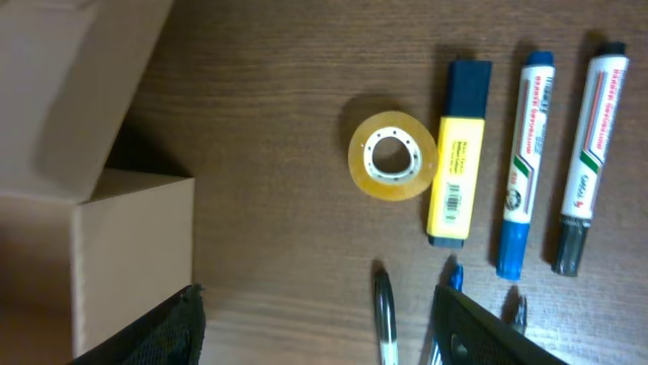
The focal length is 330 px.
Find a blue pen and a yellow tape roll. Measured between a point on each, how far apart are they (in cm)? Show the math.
Blue pen: pixel (537, 80), depth ≈ 19.0 cm
Yellow tape roll: pixel (401, 186), depth ≈ 20.8 cm
Gap across the image ≈ 9.7 cm
Depth gap = 20.8 - 19.0 = 1.8 cm
Total distance = √(gap across the image² + depth gap²) = √(9.7² + 1.8²) = 9.9 cm
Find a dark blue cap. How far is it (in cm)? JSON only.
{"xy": [513, 229], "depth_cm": 20.6}
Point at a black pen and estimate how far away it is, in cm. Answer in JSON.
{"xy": [383, 297], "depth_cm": 23.0}
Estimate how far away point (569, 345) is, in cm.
22.4
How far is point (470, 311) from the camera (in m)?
0.075
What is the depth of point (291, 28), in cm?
22.3
